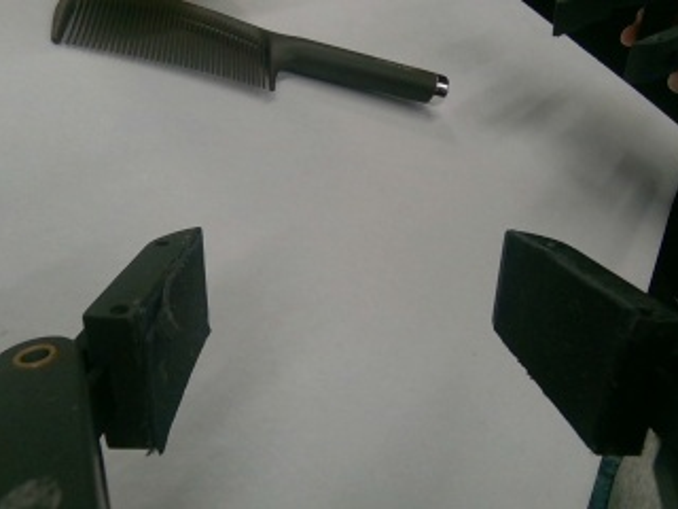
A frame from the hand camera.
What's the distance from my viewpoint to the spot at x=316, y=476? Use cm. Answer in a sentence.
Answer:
From the viewpoint of this photo, the spot at x=316, y=476 is 14.8 cm away.
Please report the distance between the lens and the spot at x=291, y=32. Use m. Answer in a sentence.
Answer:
From the viewpoint of this photo, the spot at x=291, y=32 is 0.289 m away.
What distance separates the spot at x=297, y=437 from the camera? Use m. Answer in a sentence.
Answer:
In camera coordinates, the spot at x=297, y=437 has a depth of 0.152 m.
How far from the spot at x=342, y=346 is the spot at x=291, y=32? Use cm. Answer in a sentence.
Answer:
Going straight from the spot at x=291, y=32 to the spot at x=342, y=346 covers 21.0 cm.
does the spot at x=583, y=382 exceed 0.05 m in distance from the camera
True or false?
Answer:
true
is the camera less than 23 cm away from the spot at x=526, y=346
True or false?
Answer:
true
